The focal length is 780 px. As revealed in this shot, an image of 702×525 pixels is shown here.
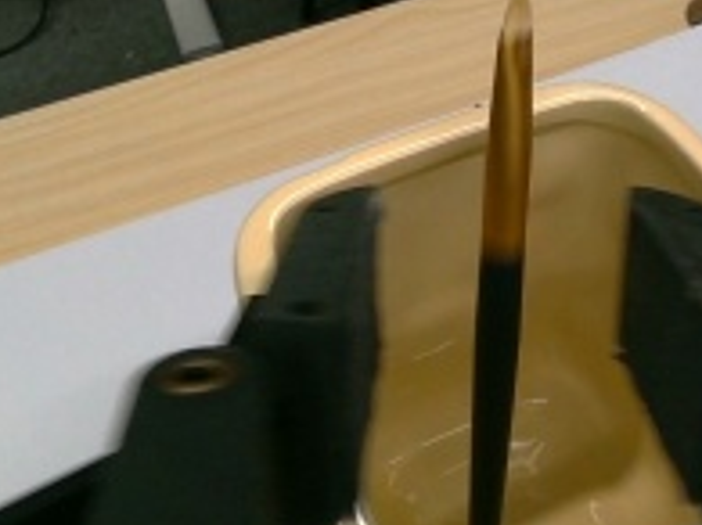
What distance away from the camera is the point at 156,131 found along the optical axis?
13.52 inches

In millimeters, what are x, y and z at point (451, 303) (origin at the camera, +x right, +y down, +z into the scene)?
(23, 9, 177)

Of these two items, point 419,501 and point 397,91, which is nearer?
point 419,501

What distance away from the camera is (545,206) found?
15.9 cm

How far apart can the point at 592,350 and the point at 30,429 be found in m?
0.163

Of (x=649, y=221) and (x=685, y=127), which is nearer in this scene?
(x=649, y=221)

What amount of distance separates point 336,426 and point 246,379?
0.46 inches

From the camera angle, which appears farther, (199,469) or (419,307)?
(419,307)

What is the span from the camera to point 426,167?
5.50 inches

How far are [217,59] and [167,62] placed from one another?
1078 mm

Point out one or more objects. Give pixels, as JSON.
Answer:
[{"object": "thin dark stick", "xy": [498, 325]}]

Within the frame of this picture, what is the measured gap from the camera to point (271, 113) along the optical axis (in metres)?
0.342

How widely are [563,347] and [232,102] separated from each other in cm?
20.6

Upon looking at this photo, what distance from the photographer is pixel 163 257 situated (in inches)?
10.83

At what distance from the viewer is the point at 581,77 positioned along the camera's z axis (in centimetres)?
30.4

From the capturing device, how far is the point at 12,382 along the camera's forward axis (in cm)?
25.2

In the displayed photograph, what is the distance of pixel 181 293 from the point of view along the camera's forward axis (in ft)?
0.869

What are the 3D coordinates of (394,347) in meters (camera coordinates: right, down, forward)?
(0.011, 0.020, 0.183)
